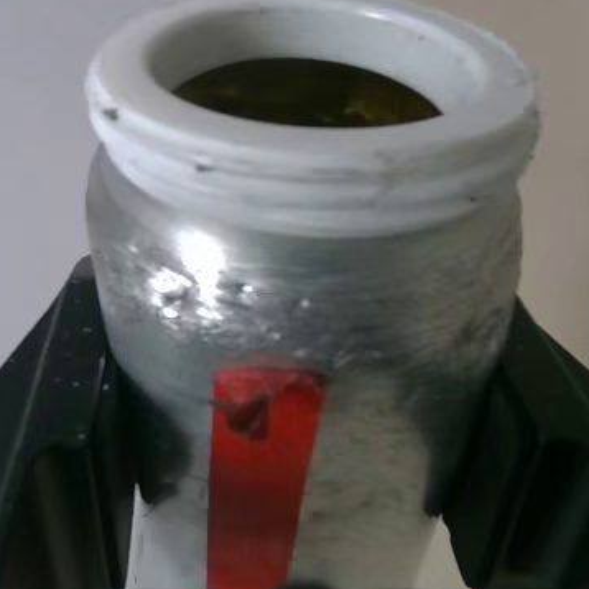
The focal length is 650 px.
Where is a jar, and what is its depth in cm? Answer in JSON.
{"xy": [308, 283], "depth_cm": 5.3}
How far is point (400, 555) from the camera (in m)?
0.074
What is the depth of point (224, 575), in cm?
7.2
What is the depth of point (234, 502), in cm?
6.5
